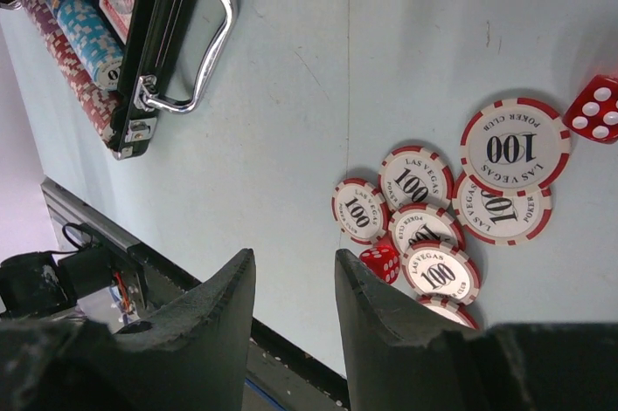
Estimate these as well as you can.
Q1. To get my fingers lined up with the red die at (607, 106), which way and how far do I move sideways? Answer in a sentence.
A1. The side-to-side move that centers the gripper on the red die at (607, 106) is 10.0 cm right.

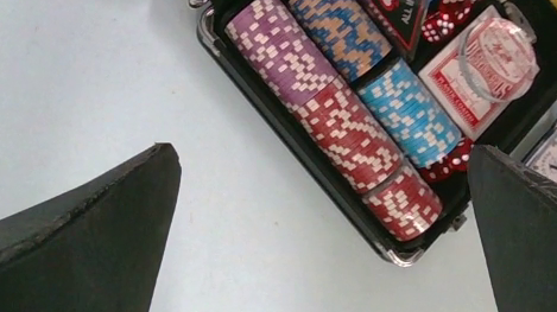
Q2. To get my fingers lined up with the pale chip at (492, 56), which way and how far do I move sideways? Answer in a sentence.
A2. The side-to-side move that centers the gripper on the pale chip at (492, 56) is 12.7 cm right.

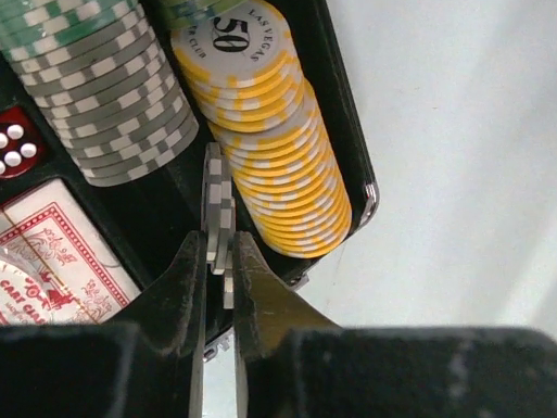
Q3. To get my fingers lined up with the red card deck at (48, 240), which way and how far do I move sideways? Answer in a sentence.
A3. The side-to-side move that centers the gripper on the red card deck at (48, 240) is 5.6 cm left.

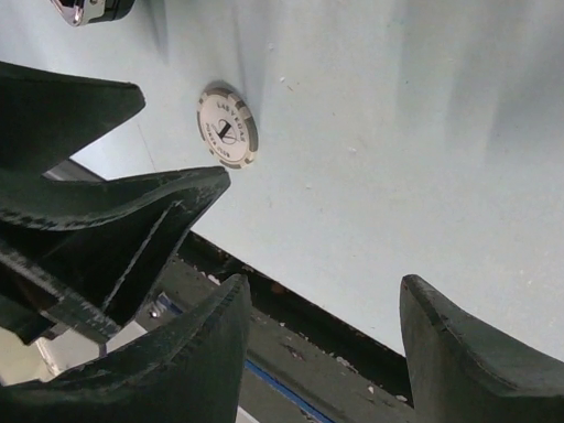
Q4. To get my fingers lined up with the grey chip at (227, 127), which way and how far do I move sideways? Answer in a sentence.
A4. The side-to-side move that centers the gripper on the grey chip at (227, 127) is 4.6 cm left.

